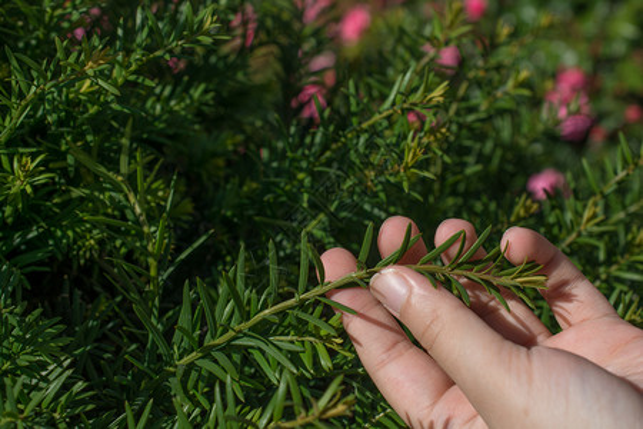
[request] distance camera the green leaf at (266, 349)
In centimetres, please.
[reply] It's roughly 31.5 cm from the lens.
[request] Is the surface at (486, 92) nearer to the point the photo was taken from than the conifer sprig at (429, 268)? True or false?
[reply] False.
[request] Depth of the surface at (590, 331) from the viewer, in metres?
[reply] I'd say 0.375 m.
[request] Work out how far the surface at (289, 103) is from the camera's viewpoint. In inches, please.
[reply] 19.2 in from the camera.
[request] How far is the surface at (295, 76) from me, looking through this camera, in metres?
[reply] 0.491 m, roughly.
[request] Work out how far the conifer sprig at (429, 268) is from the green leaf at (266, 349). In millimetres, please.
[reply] The distance is about 67 mm.
